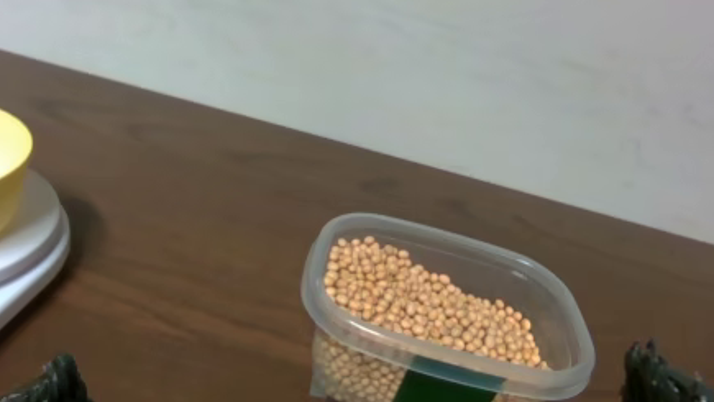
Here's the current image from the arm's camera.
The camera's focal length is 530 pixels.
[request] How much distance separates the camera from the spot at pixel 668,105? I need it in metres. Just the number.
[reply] 0.570
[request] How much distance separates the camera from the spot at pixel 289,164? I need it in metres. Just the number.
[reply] 0.541
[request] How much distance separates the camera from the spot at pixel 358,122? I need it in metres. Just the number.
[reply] 0.609
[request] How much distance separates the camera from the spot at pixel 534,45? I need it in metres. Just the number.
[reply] 0.554
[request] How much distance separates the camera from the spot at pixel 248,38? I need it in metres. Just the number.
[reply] 0.576
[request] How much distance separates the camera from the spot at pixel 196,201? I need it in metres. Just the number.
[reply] 0.445
